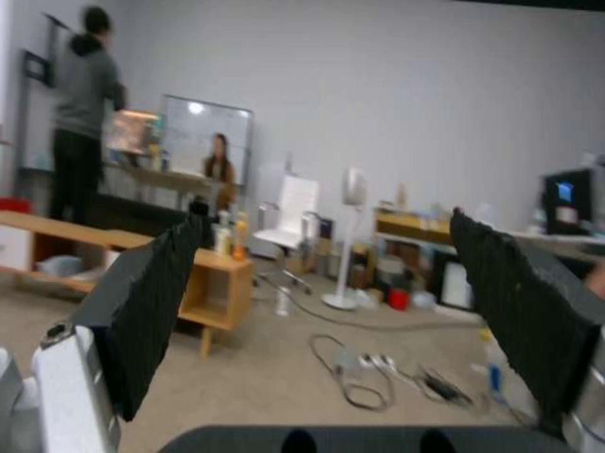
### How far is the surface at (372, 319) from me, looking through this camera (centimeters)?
274 cm

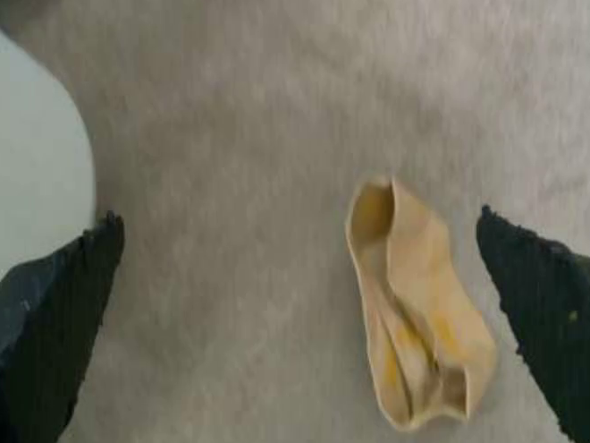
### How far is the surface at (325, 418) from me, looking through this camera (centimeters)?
42 cm

